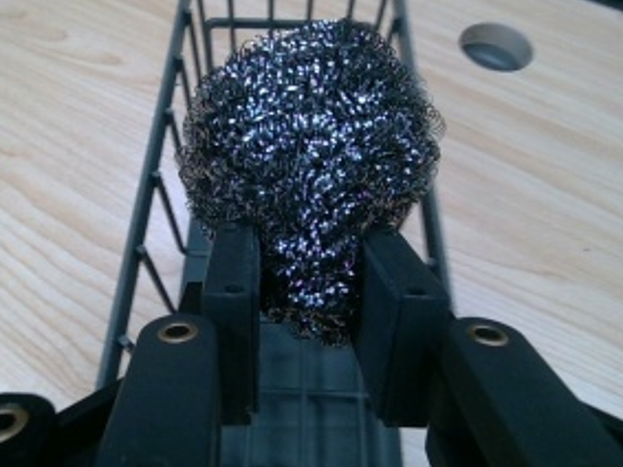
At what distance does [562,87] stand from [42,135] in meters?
0.33

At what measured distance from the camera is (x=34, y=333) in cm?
21.5

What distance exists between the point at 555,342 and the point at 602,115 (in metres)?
0.16

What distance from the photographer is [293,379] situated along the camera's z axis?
17.7 centimetres

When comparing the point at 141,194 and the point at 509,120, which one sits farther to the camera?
the point at 509,120

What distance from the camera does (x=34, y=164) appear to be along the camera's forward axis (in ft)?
0.86

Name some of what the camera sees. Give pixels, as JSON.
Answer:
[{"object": "wire basket", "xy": [164, 214]}]

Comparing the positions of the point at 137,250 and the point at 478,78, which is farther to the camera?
the point at 478,78

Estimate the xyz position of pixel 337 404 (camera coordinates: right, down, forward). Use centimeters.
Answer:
(0.9, 6.2, 17.4)

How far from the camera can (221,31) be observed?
33.0 centimetres

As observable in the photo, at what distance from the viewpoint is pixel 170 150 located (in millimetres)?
275

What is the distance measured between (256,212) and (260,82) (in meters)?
0.03

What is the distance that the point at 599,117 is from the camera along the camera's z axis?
0.31 metres

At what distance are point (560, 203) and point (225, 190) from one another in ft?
0.77

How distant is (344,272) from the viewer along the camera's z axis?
9.6 cm

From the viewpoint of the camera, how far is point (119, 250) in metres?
0.24

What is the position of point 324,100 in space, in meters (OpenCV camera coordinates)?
(0.002, -0.027, 0.099)

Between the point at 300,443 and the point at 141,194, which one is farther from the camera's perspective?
the point at 300,443
